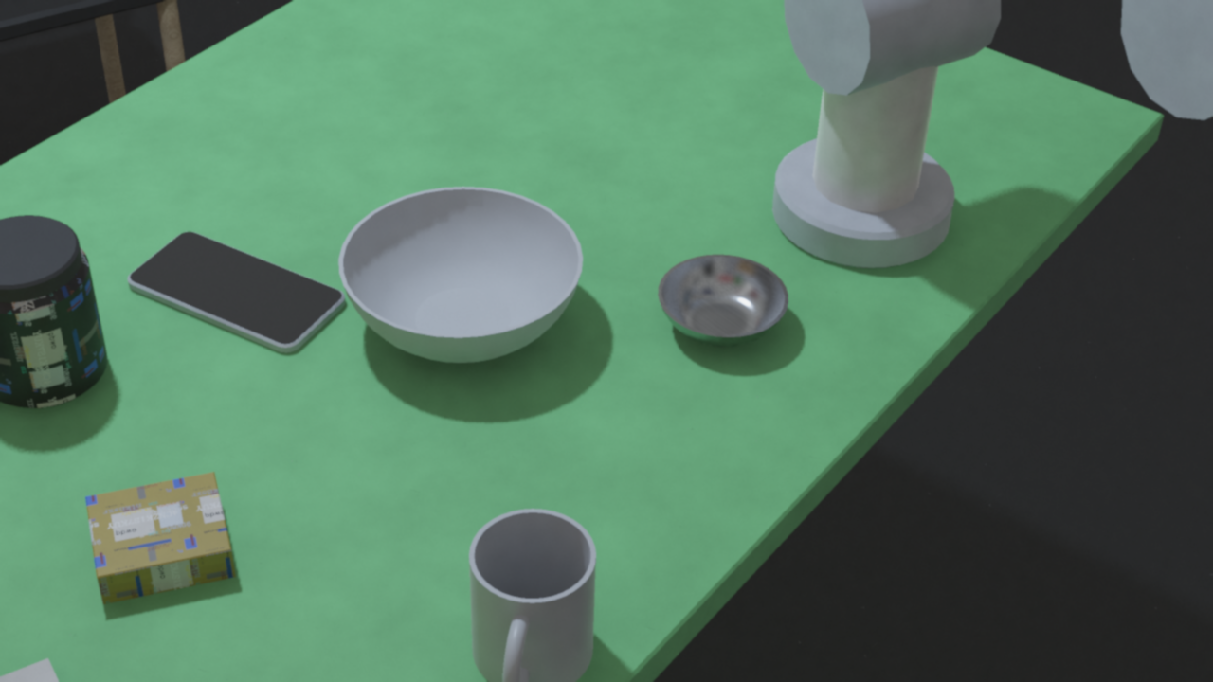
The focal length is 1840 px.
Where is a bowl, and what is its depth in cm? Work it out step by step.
Location: (722, 299)
Edges: (659, 300), (787, 300)
Apparent size = 787 - 659 = 128 px
Actual size ≈ 9.5 cm
Depth = focal length * actual size / apparent size = 1840 * 9.5 / 128 = 136.6 cm
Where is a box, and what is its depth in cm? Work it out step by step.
Location: (159, 537)
Edges: (93, 550), (225, 524)
Apparent size = sqrt((225 - 93)^2 + (550 - 524)^2) = 135 px
Actual size ≈ 8.2 cm
Depth = focal length * actual size / apparent size = 1840 * 8.2 / 135 = 111.8 cm
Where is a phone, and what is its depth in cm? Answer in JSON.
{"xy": [237, 291], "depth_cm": 137.8}
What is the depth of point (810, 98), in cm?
161.2
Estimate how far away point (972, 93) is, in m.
1.626
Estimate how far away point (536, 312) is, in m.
1.364
